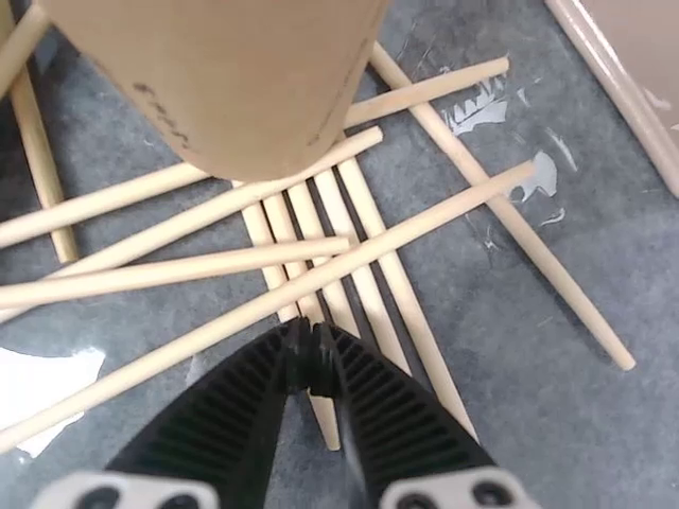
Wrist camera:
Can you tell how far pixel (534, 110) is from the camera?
153 mm

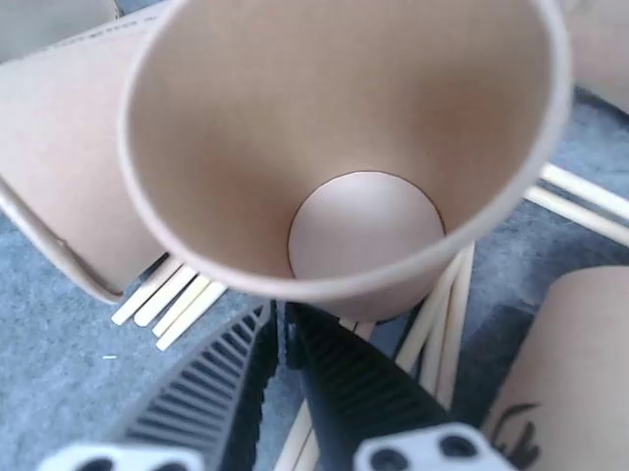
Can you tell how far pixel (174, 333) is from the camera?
150 mm

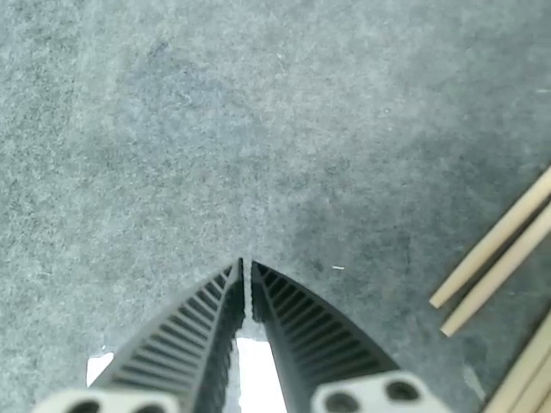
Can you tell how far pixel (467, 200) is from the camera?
143 mm

